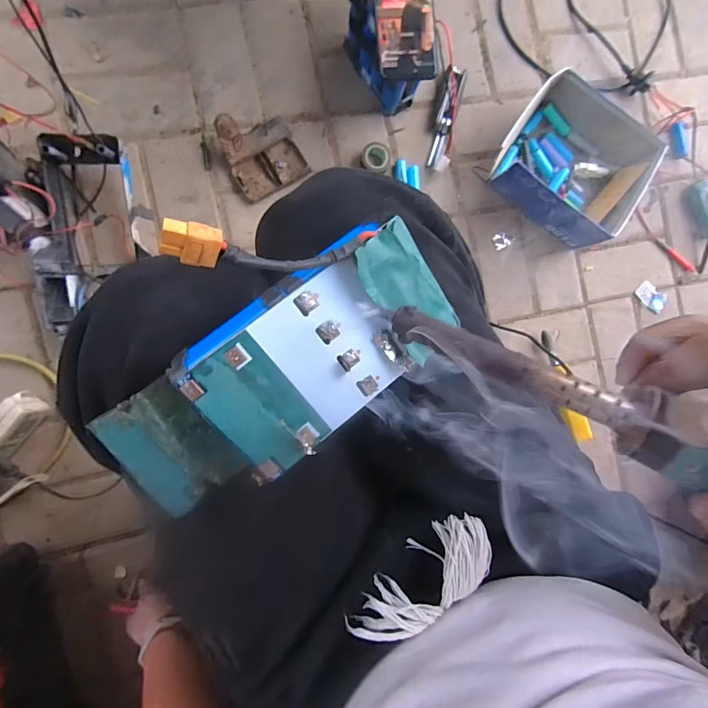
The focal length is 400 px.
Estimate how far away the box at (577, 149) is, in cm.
68.1
